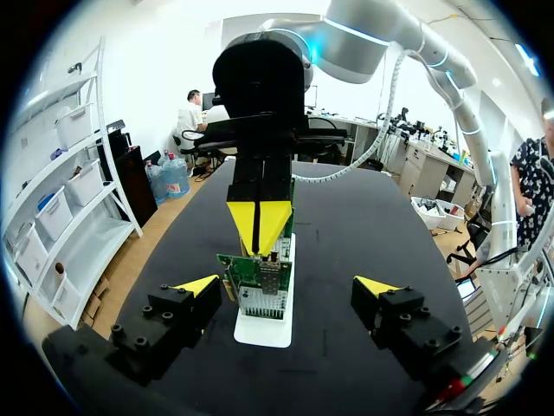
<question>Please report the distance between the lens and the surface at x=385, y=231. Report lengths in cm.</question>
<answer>about 40.2 cm</answer>
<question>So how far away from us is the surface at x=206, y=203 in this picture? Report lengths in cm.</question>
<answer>about 46.3 cm</answer>
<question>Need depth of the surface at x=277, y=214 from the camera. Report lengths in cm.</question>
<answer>about 13.1 cm</answer>
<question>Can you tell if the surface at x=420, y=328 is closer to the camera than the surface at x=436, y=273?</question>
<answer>yes</answer>
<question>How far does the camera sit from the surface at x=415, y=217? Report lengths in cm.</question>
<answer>about 45.0 cm</answer>
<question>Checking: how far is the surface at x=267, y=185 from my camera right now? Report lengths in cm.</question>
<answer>about 14.0 cm</answer>
